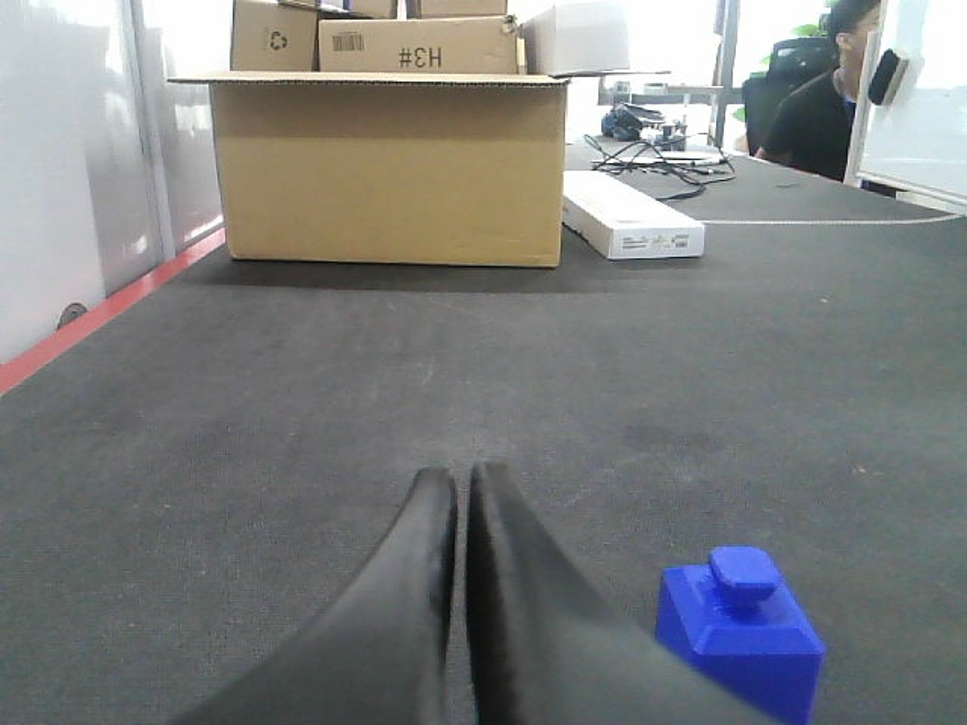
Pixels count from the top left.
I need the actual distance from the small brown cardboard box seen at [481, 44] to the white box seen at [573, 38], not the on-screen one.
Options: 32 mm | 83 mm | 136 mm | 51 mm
136 mm

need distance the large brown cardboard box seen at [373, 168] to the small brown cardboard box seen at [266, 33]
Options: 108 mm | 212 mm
212 mm

